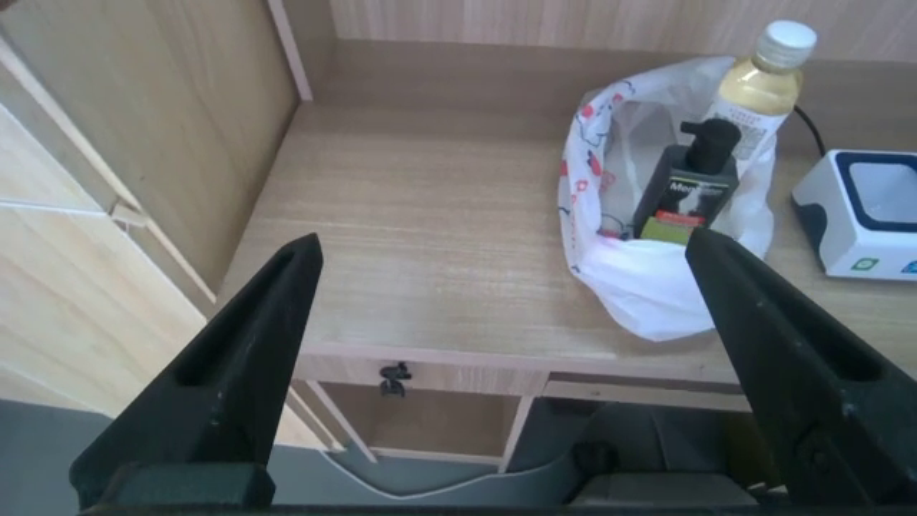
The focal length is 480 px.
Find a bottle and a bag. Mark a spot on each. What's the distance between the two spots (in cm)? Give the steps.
Bottle: pixel (692, 185), depth ≈ 39.8 cm
Bag: pixel (635, 271), depth ≈ 36.1 cm
Offset across the image ≈ 9.6 cm
Depth offset = 39.8 - 36.1 = 3.7 cm
Straight-line distance = √(offset across the image² + depth offset²) = √(9.6² + 3.7²) = 10.3 cm
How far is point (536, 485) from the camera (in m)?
0.990
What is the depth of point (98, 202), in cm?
34.1
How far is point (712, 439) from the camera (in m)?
1.036
